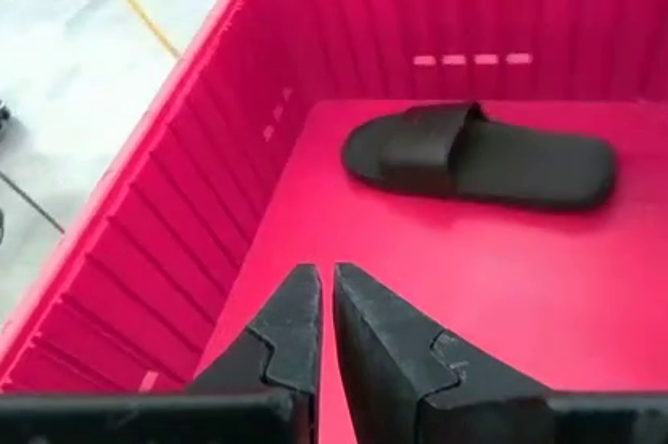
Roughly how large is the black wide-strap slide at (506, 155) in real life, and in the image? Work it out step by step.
Physical size ≈ 25.3 cm
Edges: (347, 138), (615, 167)
Size in pixels = sqrt((615 - 347)^2 + (167 - 138)^2) = 270 px
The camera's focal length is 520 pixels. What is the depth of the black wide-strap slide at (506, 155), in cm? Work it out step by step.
Distance = focal length * physical size / size in pixels = 520 * 25.3 / 270 = 48.7 cm
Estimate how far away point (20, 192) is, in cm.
222.3
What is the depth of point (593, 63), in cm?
50.2
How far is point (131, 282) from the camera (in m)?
0.411
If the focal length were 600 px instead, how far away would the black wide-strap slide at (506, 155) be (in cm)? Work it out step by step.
Distance = focal length * physical size / size in pixels = 600 * 25.3 / 270 = 56.2 cm
